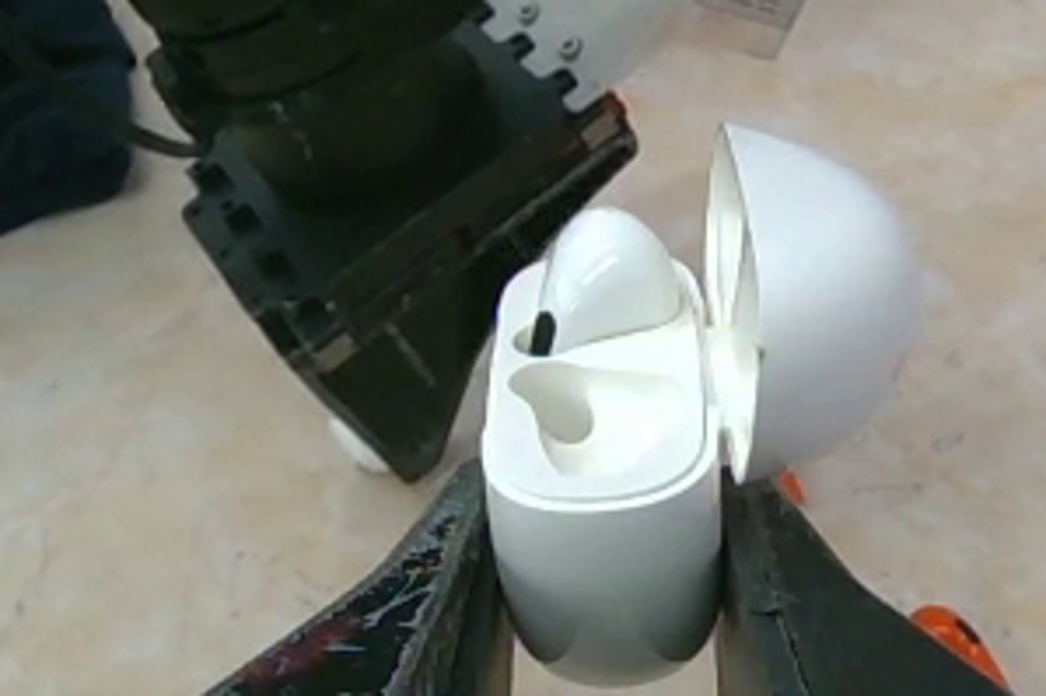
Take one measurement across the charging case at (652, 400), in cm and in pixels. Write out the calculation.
Actual size ≈ 4.7 cm
Opposite edges: (508, 597), (829, 161)
Size in the image = √((829 - 508)² + (597 - 161)²) = 541 px
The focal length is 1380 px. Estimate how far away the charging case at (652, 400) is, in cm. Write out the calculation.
Distance = focal length × actual size / size in the image = 1380 × 4.7 / 541 = 12.0 cm
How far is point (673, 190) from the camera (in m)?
0.508
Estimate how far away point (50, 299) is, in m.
0.477
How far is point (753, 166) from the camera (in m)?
0.123
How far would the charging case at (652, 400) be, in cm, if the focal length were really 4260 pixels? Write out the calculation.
Distance = focal length × actual size / size in the image = 4260 × 4.7 / 541 = 37.0 cm
